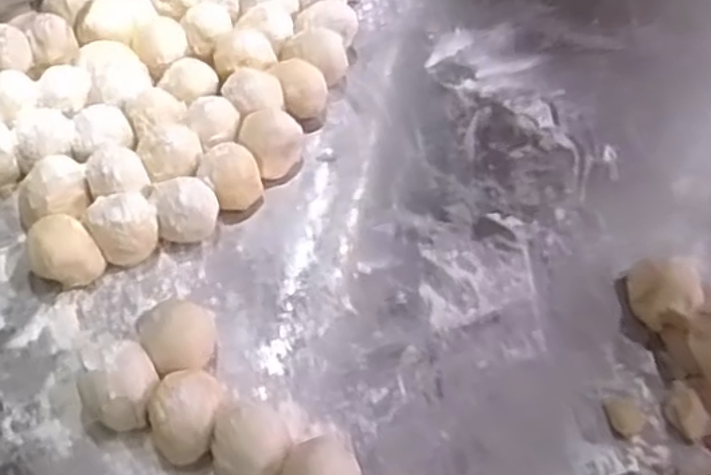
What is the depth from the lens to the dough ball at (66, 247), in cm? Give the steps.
Edges: (26, 259), (105, 260)
Actual span across the view: about 6.0 cm
Span in pixels = sqrt((105 - 26)^2 + (260 - 259)^2) = 79 px
Focal length: about 800 px
Distance from the camera = focal length * actual span / span in pixels = 800 * 6.0 / 79 = 60.8 cm
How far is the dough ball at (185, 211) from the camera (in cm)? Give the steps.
Edges: (185, 176), (185, 246)
Actual span across the view: about 5.5 cm
Span in pixels = 246 - 176 = 70 px
Distance from the camera = focal length * actual span / span in pixels = 800 * 5.5 / 70 = 62.9 cm
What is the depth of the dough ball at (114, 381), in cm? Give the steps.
Edges: (119, 340), (119, 434)
Actual span across the view: about 6.3 cm
Span in pixels = 434 - 340 = 94 px
Distance from the camera = focal length * actual span / span in pixels = 800 * 6.3 / 94 = 53.6 cm
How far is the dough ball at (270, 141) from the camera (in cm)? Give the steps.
Edges: (251, 112), (293, 174)
Actual span across the view: about 6.4 cm
Span in pixels = sqrt((293 - 251)^2 + (174 - 112)^2) = 75 px
Distance from the camera = focal length * actual span / span in pixels = 800 * 6.4 / 75 = 68.3 cm
